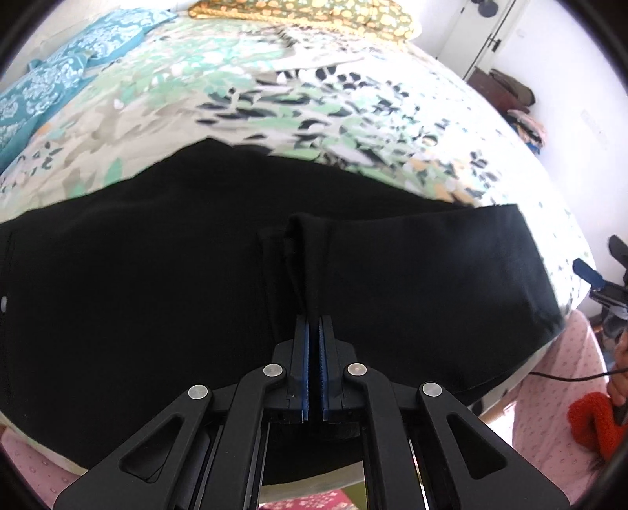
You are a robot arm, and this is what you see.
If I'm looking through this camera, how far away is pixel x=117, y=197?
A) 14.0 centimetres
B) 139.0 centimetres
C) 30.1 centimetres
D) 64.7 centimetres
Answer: A) 14.0 centimetres
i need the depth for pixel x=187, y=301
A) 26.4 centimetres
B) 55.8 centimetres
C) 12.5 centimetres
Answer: C) 12.5 centimetres
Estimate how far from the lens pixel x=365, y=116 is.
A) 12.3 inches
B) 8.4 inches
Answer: A) 12.3 inches
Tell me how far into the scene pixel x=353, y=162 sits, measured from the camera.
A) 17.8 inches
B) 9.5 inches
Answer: B) 9.5 inches
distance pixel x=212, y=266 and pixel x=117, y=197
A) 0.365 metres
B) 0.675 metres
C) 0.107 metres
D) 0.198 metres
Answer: C) 0.107 metres
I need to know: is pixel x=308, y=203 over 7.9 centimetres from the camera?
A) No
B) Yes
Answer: B) Yes
